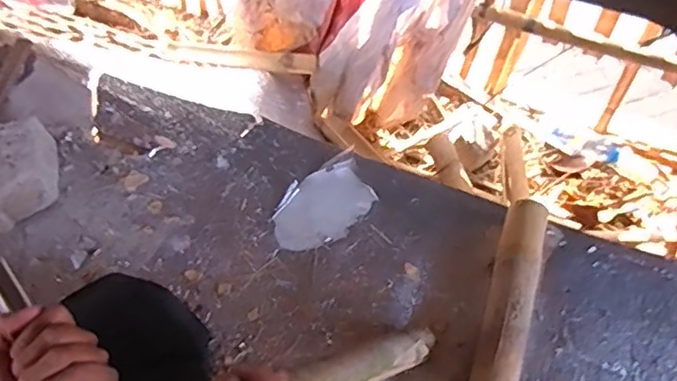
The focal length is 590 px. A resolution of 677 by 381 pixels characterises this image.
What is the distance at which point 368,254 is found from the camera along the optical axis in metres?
0.83

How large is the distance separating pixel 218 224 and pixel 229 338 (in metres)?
0.17

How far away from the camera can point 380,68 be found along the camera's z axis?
55.08 inches

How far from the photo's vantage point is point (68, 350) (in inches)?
18.84

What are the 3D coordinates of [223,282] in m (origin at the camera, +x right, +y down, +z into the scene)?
(-0.159, 0.129, 0.805)

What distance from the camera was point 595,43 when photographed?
51.31 inches

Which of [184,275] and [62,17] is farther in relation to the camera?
[62,17]

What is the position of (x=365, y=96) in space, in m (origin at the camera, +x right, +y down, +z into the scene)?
(0.062, -0.221, 1.462)

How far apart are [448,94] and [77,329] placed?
1277 millimetres

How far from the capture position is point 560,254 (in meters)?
0.84

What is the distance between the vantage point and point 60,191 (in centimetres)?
85.5

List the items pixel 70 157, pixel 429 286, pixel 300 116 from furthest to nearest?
pixel 300 116 > pixel 70 157 > pixel 429 286

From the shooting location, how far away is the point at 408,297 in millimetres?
798

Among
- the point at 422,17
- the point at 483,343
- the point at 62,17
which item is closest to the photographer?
the point at 483,343

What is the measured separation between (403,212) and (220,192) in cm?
26.9

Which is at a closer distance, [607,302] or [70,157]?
[607,302]

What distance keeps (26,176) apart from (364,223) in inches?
18.04

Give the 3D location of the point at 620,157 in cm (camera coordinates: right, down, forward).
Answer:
(69.4, -7.7, 149.5)

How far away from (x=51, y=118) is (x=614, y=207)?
120.7cm

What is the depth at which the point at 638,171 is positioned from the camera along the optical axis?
1478mm

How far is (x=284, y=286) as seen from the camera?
0.81 metres

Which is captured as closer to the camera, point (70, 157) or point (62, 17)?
point (70, 157)

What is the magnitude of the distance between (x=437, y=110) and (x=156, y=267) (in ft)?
3.26
